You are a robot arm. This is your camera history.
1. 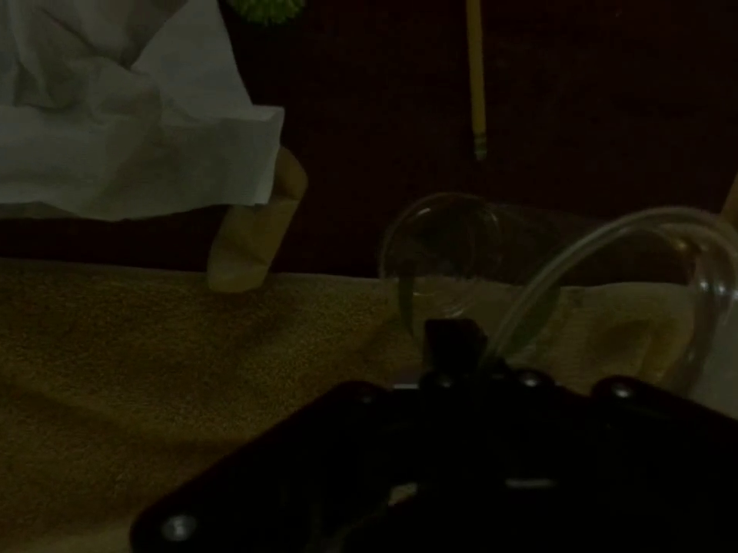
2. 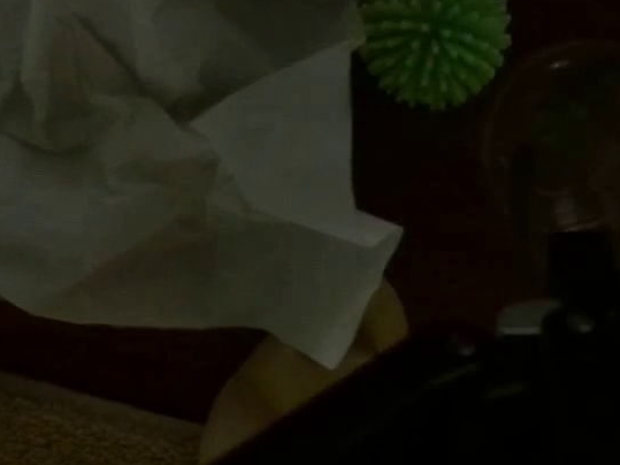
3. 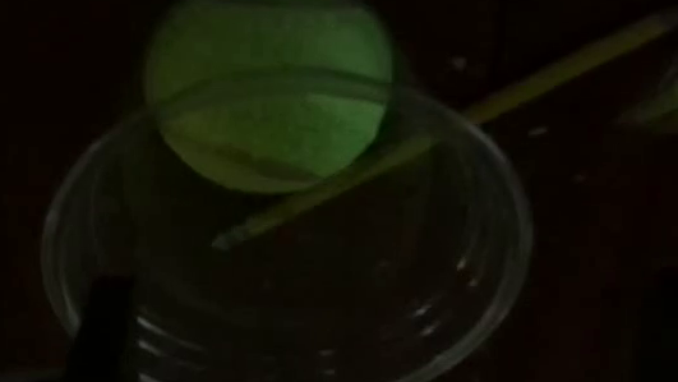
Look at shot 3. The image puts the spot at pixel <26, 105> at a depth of 27.6 cm.
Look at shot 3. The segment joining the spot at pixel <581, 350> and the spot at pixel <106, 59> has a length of 22.7 cm.
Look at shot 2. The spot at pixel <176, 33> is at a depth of 19.0 cm.
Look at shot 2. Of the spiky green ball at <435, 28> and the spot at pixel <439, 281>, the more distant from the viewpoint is the spot at pixel <439, 281>.
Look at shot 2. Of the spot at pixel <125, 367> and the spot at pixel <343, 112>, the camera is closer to the spot at pixel <343, 112>.
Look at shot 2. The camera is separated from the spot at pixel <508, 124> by 23.4 cm.
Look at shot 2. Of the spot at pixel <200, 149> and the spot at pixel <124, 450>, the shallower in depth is the spot at pixel <200, 149>.
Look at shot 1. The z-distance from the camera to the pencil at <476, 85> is 28.5 cm.
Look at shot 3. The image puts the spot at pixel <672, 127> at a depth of 30.9 cm.
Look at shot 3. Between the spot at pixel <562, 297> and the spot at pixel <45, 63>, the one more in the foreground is the spot at pixel <45, 63>.
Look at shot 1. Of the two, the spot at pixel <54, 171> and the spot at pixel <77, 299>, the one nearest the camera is the spot at pixel <54, 171>.
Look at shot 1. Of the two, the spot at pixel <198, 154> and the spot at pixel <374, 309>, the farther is the spot at pixel <374, 309>.
